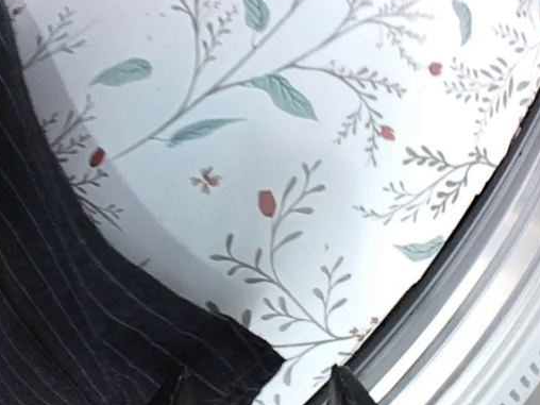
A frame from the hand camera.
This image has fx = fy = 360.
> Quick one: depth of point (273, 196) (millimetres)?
145 mm.
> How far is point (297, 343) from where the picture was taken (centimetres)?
15.1 cm.
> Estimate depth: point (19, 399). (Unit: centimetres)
12.2 cm.
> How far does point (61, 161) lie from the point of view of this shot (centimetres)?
12.9 cm.
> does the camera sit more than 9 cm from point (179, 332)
Yep.
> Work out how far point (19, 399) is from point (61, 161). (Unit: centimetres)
11.2 cm.
